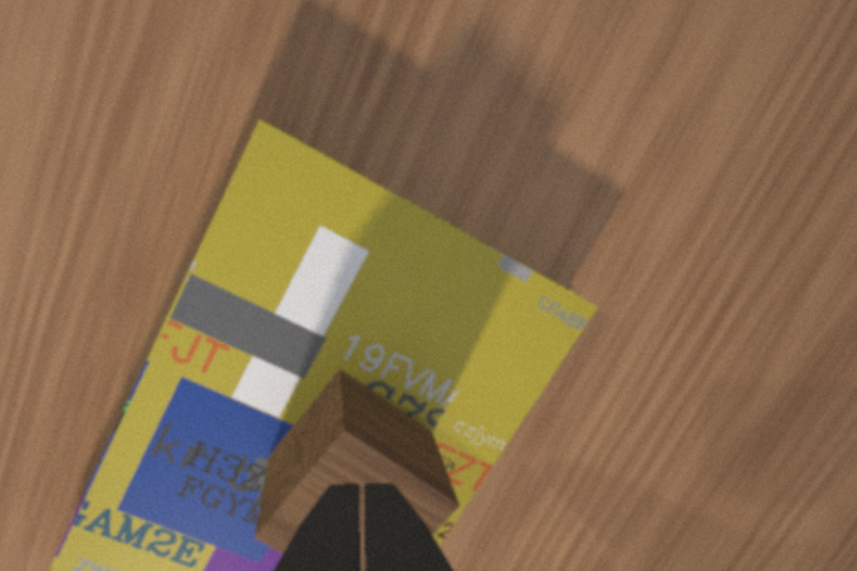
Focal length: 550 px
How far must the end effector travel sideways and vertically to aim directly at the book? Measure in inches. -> 1.2 inches left, 0.1 inches up
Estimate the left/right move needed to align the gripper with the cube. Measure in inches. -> 0.1 inches left
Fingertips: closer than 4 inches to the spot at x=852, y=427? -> no
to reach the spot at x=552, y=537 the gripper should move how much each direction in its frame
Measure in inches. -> 3.2 inches right, 3.7 inches down, 4.0 inches forward
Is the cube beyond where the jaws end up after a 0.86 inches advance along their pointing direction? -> yes
